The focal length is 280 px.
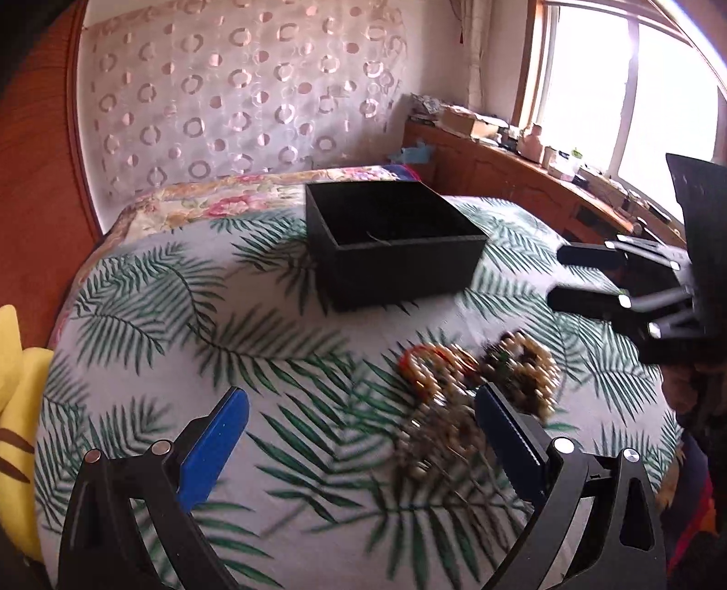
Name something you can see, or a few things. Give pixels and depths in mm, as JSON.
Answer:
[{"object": "floral quilt", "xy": [217, 207], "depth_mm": 968}, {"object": "leaf-print bedspread", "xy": [189, 326], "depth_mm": 182}, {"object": "black open box", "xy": [390, 244], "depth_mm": 179}, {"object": "wooden sideboard", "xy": [523, 176], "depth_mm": 1195}]

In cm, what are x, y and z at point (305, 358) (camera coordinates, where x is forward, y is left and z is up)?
(17.5, 3.7, -4.1)

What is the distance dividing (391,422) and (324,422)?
38 millimetres

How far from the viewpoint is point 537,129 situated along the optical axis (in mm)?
1183

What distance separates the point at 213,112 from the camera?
136.0 centimetres

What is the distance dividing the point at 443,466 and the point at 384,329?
0.103 meters

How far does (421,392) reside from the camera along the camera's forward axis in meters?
0.158

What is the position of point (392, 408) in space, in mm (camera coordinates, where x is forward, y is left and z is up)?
(154, -17, -66)

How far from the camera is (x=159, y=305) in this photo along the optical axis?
0.194 m

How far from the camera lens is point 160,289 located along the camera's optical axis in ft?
0.684

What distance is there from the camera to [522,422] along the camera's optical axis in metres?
0.075

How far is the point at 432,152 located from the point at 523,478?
6.687 ft

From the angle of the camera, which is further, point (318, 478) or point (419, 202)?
point (419, 202)

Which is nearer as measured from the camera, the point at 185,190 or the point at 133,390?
the point at 133,390

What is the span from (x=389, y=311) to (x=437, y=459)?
115 mm

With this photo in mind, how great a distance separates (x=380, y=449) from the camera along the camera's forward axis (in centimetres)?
13.4

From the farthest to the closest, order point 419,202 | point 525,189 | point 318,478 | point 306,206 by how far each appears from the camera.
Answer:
point 525,189
point 419,202
point 306,206
point 318,478

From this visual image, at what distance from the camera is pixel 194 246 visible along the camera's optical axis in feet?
0.860
